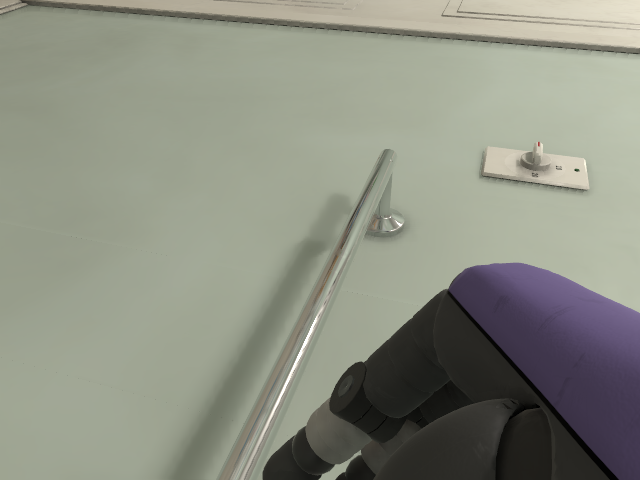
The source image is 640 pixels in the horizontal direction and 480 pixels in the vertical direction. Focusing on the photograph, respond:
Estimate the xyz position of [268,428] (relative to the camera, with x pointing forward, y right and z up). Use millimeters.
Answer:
(286, -26, -96)

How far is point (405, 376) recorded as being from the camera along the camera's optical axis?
0.137 meters

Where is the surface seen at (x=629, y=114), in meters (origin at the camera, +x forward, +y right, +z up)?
(0.789, 0.433, 0.176)

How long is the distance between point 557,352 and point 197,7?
132.3 centimetres

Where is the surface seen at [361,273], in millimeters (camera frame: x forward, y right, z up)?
(504, 37, -30)

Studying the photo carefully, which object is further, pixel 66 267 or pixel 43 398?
pixel 66 267

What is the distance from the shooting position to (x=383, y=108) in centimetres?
81.2

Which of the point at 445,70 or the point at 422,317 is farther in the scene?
the point at 445,70

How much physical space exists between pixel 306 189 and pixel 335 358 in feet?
0.825

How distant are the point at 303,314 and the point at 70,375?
188 millimetres

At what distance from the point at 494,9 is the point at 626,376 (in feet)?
4.474

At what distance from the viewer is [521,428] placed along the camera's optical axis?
0.079 m

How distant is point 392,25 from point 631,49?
43.6cm

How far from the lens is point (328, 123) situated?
77.0 cm

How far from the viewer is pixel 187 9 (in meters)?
1.239

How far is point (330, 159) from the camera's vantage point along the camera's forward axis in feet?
2.243

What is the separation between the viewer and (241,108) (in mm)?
815

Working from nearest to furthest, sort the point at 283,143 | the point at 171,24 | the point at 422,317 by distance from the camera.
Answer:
the point at 422,317 → the point at 283,143 → the point at 171,24

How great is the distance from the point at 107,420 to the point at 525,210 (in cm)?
44.0

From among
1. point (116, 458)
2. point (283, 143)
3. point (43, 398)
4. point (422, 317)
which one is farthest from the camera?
point (283, 143)

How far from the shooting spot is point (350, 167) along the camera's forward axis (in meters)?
0.667

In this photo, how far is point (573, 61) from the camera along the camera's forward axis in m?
0.978

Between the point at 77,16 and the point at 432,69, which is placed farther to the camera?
the point at 77,16
